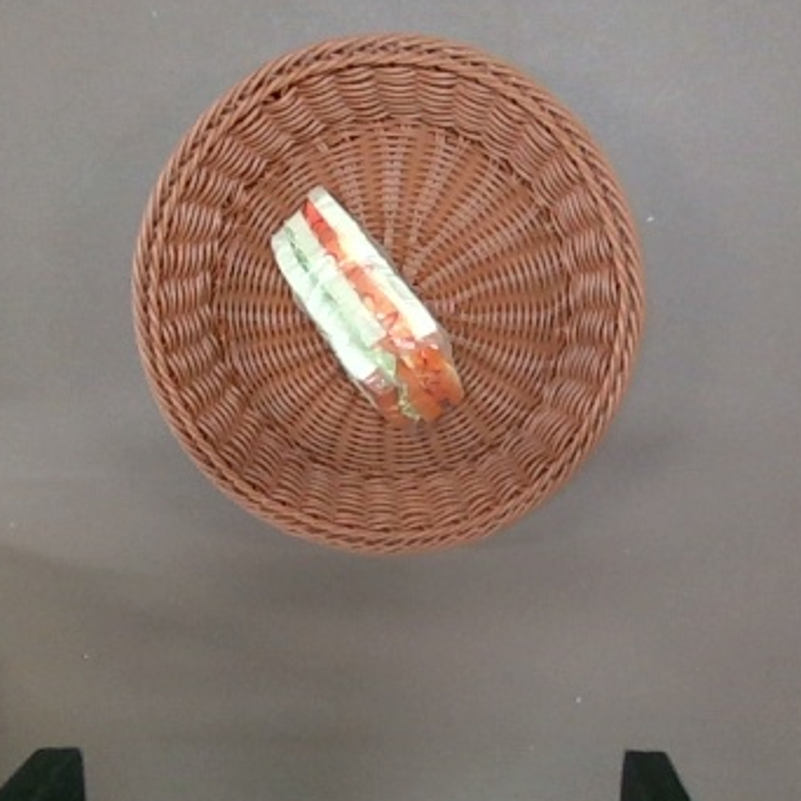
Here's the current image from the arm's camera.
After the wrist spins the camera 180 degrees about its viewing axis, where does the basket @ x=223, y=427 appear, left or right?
right
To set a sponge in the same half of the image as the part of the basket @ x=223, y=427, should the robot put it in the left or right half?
left
